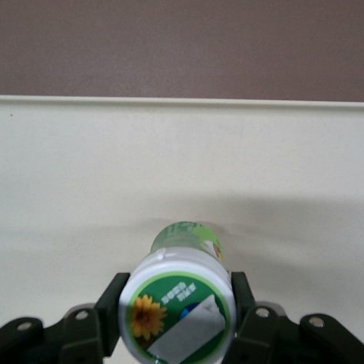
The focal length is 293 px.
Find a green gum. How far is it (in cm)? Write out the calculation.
Location: (179, 303)
Endpoints: (121, 293), (233, 293)
Size in pixels = 233 - 121 = 112 px
Real size: about 4.8 cm
Depth = focal length * real size / size in pixels = 293 * 4.8 / 112 = 12.6 cm
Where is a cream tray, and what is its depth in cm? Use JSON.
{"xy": [295, 174], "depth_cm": 22.6}
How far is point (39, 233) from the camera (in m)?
0.239
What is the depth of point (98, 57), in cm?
22.4
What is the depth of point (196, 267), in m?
0.124
